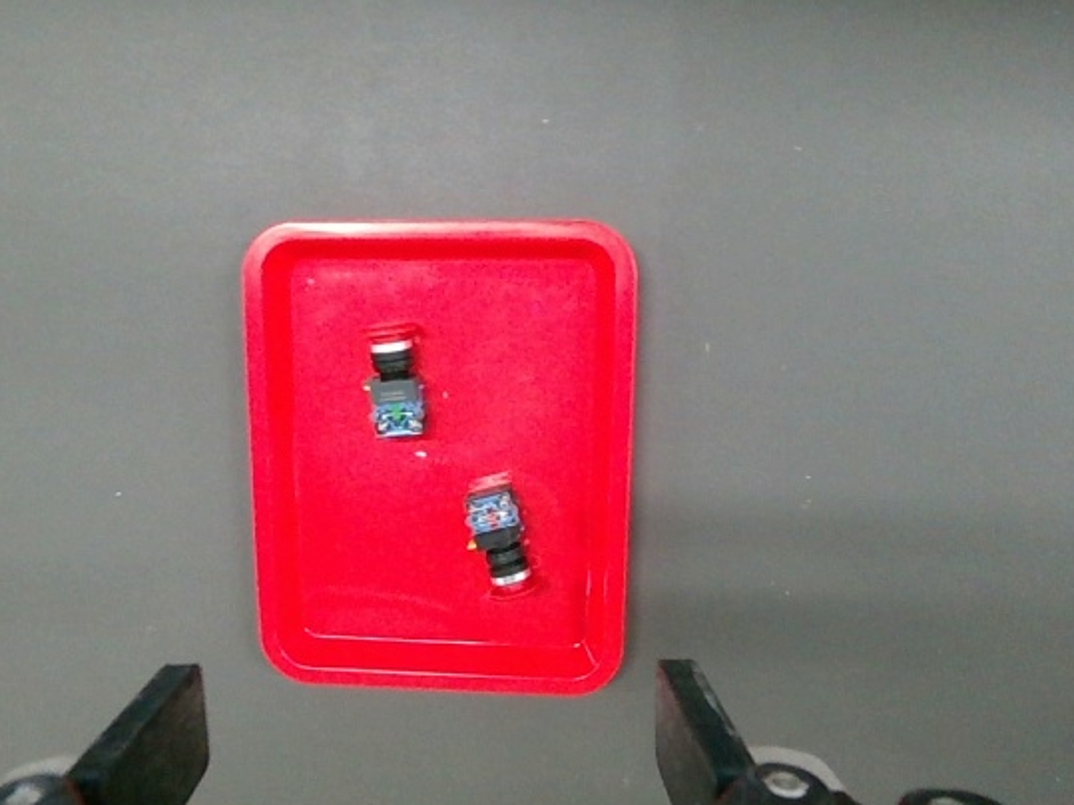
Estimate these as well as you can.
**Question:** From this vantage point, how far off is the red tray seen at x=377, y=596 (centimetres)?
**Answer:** Around 58.2 centimetres

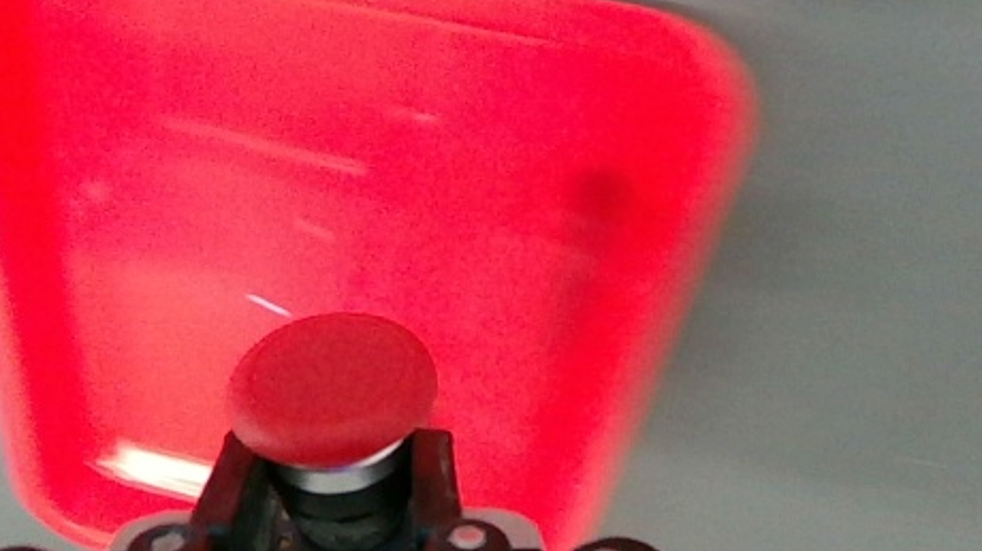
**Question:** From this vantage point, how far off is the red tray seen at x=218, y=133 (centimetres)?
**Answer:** Around 30.9 centimetres

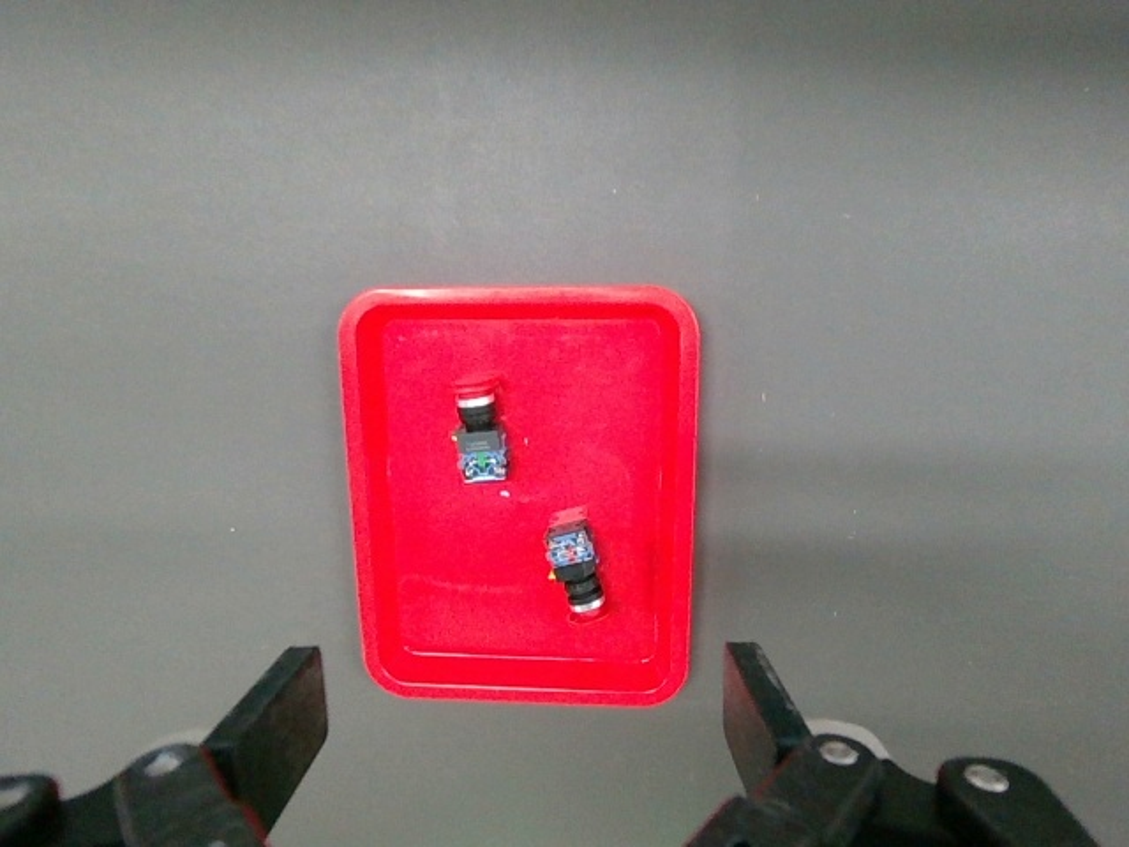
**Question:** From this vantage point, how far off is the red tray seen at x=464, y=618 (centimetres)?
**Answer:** Around 57.5 centimetres

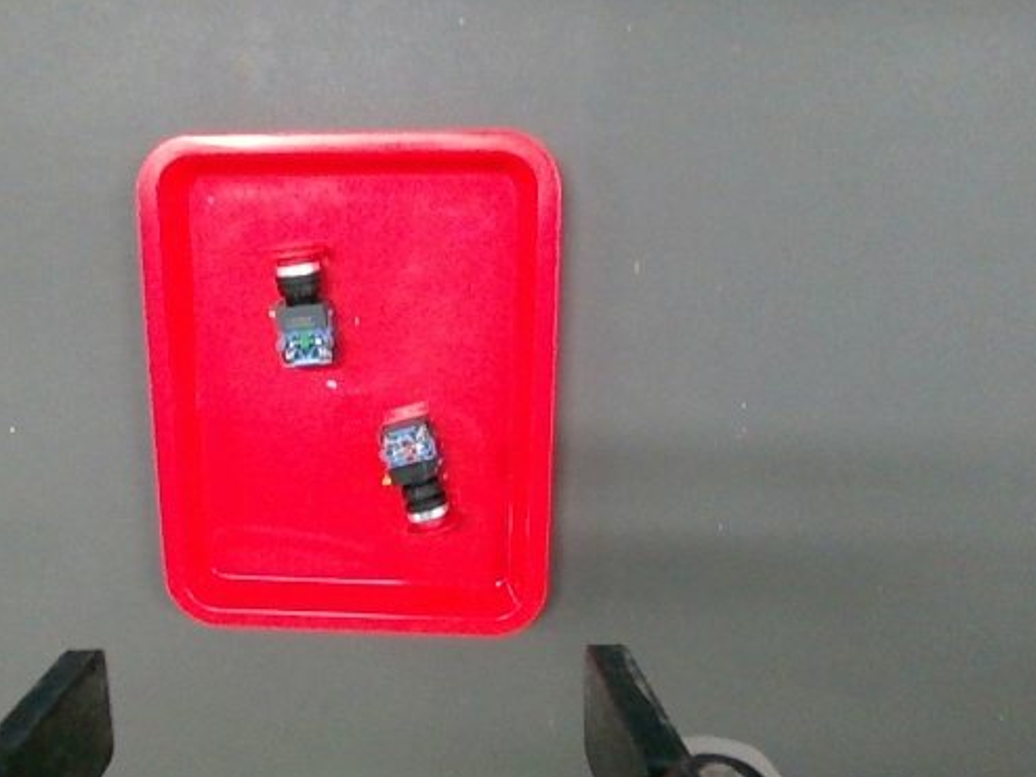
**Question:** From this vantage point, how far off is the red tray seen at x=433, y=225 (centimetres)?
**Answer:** Around 52.8 centimetres

